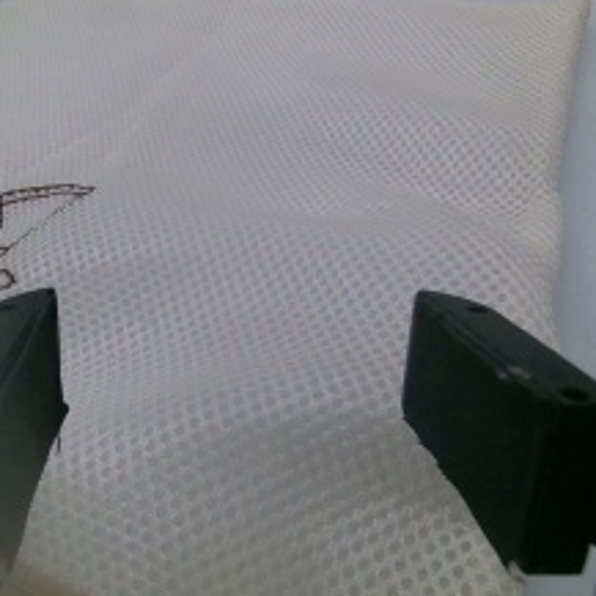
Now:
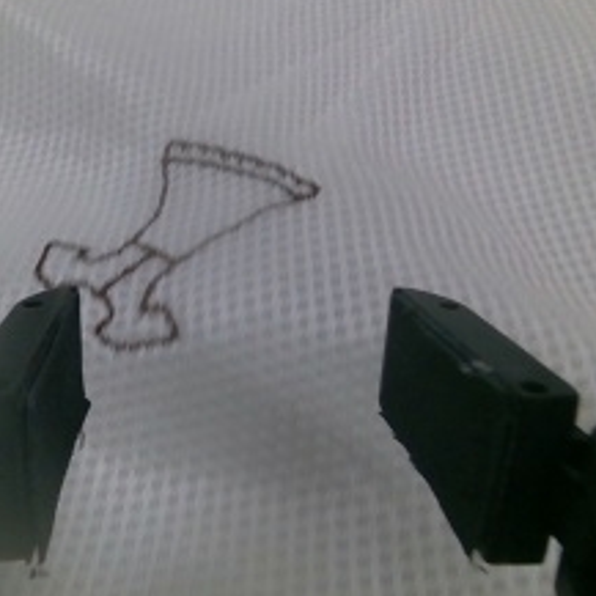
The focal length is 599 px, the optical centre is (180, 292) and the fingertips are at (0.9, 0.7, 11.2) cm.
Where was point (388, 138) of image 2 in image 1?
[146, 162]
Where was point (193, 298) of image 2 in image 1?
[21, 261]
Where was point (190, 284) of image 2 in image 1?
[19, 255]
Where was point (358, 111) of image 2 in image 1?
[125, 152]
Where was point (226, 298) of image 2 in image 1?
[43, 257]
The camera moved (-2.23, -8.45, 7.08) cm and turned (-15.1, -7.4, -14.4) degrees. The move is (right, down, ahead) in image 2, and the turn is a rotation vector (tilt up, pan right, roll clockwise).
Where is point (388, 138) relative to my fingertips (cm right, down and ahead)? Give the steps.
In image 1: (146, 162)
Lens distortion: small
Without the rotation = (146, 162) rotated by (15.1, 7.4, 14.4) degrees = (282, -12)
Shift in y = -12 − 138 = -150 px
Pixels from centre = -12 − 292 = -304 px
Depth = (focal length × move down − pixels from centre × move ahead) / shift = (599 × (-8.45) − (-304) × 7.08) / (-150) = (-5061.55 − (-2152.32)) / (-150) = -2909.23 / (-150) = 19.4 cm
Right of the camera = (x − centre x) × depth / focal length = (388 − 180) × 19.4 / 599 = 6.7 cm
Down from the camera = (y − centre y) × depth / focal length = (138 − 292) × 19.4 / 599 = -5.0 cm
Offset = (right, down, depth) − fingertips = (6.7, -5.0, 19.4) − (0.9, 0.7, 11.2) = (5.8, -5.7, 8.2) cm
Would closing now pinch that exact spot? no
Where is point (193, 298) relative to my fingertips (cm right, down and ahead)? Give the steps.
In image 1: (21, 261)
Lens distortion: small
Without the rotation = (21, 261) rotated by (15.1, 7.4, 14.4) degrees = (128, 70)
Shift in y = 70 − 298 = -228 px
Pixels from centre = 70 − 292 = -222 px
Depth = (focal length × move down − pixels from centre × move ahead) / shift = (599 × (-8.45) − (-222) × 7.08) / (-228) = (-5061.55 − (-1571.76)) / (-228) = -3489.79 / (-228) = 15.3 cm
Right of the camera = (x − centre x) × depth / focal length = (193 − 180) × 15.3 / 599 = 0.3 cm
Down from the camera = (y − centre y) × depth / focal length = (298 − 292) × 15.3 / 599 = 0.2 cm
Offset = (right, down, depth) − fingertips = (0.3, 0.2, 15.3) − (0.9, 0.7, 11.2) = (-0.6, -0.5, 4.1) cm
Would closing now pinch that exact spot? no
